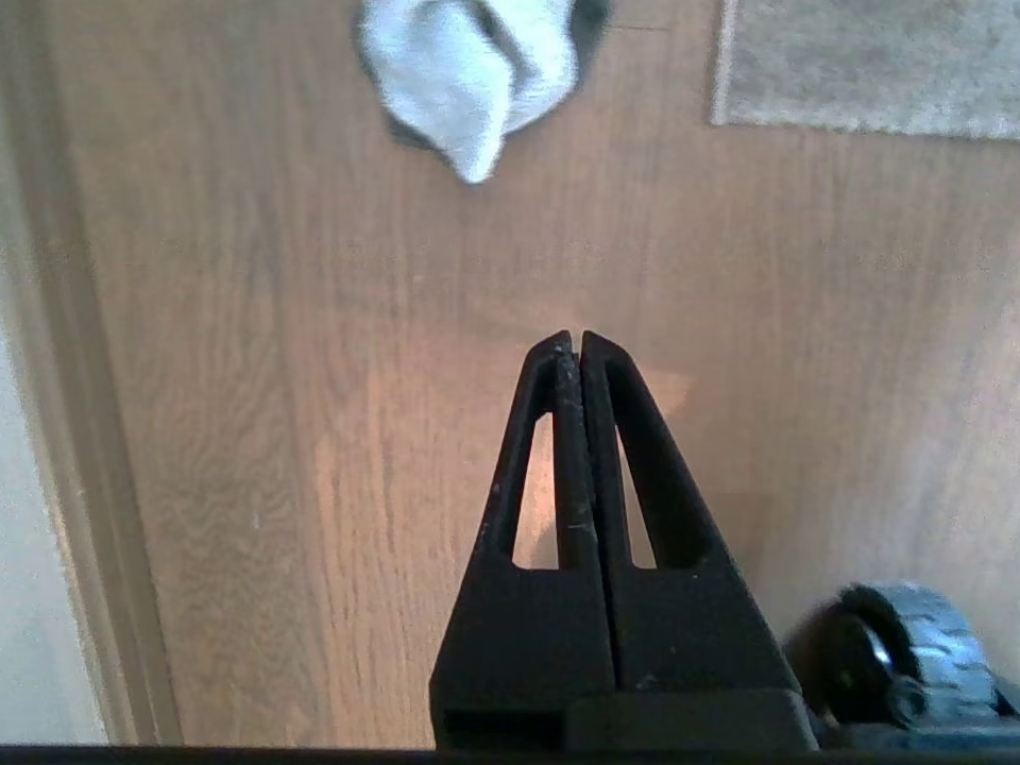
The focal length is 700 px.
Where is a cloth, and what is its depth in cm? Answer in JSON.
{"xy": [473, 73], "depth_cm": 36.3}
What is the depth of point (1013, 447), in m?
0.550
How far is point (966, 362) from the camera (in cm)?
51.9
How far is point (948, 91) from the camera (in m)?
0.432
